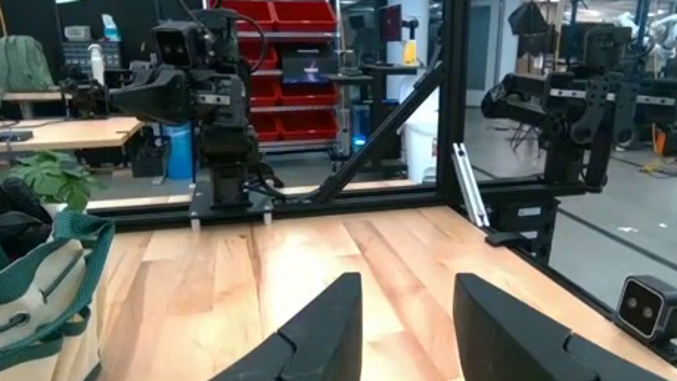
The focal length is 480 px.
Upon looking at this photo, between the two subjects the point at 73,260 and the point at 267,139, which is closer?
the point at 73,260

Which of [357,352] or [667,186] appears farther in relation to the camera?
[667,186]

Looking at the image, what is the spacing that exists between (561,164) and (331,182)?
0.41m

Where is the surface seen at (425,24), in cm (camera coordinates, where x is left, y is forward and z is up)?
(-75.5, 414.6, 142.5)

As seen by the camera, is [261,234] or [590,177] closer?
[261,234]

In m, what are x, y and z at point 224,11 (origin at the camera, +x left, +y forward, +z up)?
(0.142, 0.624, 0.226)

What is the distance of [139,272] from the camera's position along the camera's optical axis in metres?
0.58

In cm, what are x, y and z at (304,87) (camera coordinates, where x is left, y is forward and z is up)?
(29.9, 439.9, 92.1)

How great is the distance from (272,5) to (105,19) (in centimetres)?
134.8

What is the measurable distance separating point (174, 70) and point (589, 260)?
2646mm

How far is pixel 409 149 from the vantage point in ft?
13.05

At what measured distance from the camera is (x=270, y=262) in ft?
1.98

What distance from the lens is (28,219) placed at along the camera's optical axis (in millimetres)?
338

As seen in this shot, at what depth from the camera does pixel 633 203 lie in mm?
3568

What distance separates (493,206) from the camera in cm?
80.8

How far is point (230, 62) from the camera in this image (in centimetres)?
65.0

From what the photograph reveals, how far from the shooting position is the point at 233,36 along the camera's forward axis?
644mm

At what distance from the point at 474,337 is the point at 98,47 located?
4301mm

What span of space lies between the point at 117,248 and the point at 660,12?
17.805 ft

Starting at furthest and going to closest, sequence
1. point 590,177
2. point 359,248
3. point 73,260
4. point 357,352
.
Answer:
1. point 590,177
2. point 359,248
3. point 73,260
4. point 357,352

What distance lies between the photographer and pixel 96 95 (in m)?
2.75

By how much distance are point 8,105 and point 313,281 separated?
13.334 feet

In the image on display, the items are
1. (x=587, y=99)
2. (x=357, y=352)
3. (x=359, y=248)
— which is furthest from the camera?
(x=587, y=99)
